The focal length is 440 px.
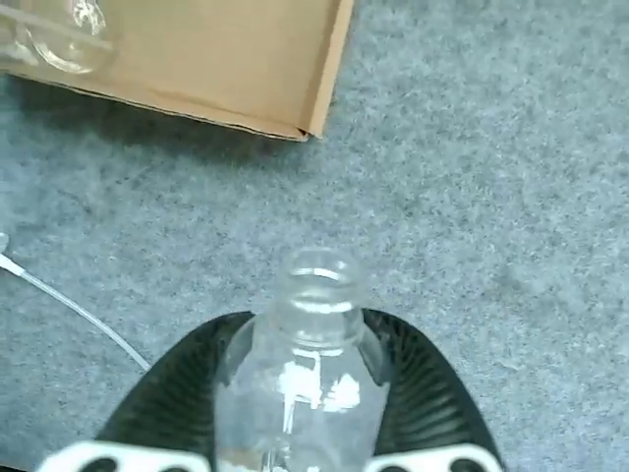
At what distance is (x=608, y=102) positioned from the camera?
21.7 cm

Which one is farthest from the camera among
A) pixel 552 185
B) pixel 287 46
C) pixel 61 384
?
pixel 61 384

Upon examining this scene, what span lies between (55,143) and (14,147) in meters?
0.021

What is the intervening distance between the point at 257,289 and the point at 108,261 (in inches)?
3.08

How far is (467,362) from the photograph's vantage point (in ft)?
0.827

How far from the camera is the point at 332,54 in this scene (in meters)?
0.170

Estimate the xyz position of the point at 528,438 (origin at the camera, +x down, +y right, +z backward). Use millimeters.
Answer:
(120, 121, -266)

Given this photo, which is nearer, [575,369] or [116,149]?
[116,149]

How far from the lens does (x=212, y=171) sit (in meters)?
0.221

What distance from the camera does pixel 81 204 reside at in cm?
22.3

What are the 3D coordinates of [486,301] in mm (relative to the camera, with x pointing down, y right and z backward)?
(35, 88, -242)

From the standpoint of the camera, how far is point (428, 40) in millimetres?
208

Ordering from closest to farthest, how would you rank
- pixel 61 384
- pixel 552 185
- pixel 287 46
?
pixel 287 46 < pixel 552 185 < pixel 61 384

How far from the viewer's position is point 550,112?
21.8 cm

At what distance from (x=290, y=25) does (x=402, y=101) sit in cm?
6.3

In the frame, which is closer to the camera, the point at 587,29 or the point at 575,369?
the point at 587,29

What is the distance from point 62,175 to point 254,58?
0.111 metres

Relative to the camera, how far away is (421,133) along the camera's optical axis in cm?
21.9

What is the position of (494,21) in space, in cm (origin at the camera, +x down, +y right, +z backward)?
(-10.0, 7.9, -20.7)

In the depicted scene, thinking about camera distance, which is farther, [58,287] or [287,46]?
[58,287]

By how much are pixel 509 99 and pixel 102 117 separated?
196 mm

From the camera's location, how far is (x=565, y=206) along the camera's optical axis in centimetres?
23.0

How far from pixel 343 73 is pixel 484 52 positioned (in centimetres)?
6.7
